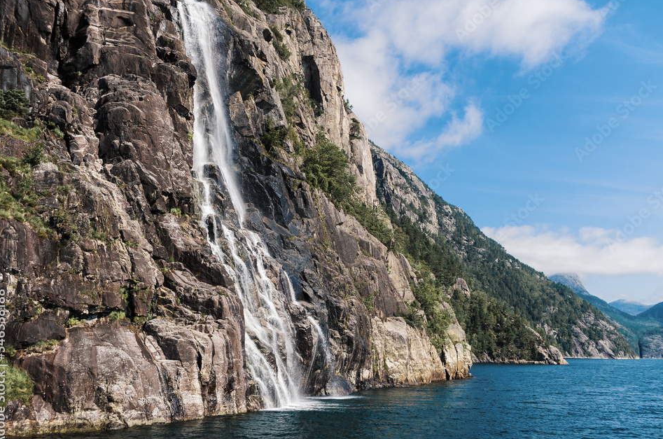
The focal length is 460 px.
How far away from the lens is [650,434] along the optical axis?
36.1 meters

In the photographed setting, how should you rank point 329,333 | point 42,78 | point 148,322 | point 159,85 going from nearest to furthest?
point 148,322, point 42,78, point 159,85, point 329,333

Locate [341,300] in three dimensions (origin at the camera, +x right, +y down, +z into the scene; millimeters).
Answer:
(1176, 9779, 55194)

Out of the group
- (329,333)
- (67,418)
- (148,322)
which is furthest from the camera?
(329,333)

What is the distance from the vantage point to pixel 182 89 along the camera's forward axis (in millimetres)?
44205

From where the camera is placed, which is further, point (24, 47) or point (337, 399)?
point (337, 399)

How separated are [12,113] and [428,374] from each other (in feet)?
207

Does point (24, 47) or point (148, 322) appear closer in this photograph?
point (148, 322)

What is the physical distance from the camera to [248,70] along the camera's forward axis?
192ft

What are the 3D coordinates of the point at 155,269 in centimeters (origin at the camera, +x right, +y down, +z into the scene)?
(-1208, 347, 3162)

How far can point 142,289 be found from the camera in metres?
29.9

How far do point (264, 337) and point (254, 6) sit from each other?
198ft

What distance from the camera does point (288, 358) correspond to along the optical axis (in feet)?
138

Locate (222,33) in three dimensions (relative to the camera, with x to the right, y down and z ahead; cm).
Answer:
(-1365, -2318, 5770)

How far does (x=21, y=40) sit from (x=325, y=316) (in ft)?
122

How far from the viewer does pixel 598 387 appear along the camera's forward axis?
7801 centimetres

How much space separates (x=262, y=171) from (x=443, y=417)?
108 ft

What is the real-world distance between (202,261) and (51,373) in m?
13.5

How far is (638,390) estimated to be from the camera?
76349 mm

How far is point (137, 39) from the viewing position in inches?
1627

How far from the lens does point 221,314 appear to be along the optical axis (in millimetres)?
33341

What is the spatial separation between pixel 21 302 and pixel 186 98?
26.3 metres

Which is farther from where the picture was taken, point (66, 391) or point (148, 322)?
point (148, 322)
